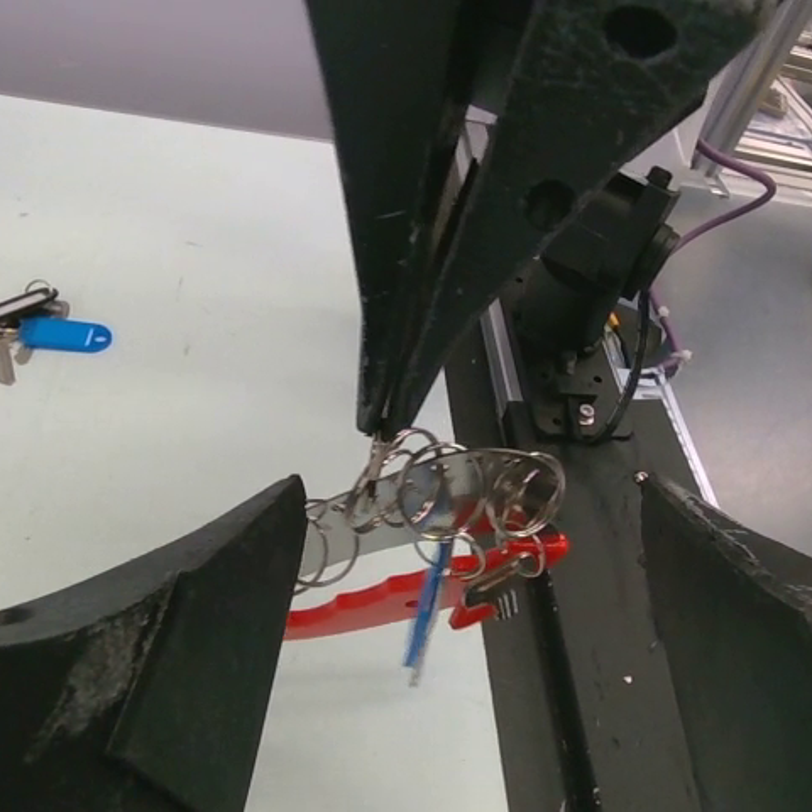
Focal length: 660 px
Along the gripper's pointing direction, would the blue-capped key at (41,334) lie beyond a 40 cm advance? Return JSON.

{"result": false}

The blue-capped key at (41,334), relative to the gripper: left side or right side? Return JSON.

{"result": "left"}

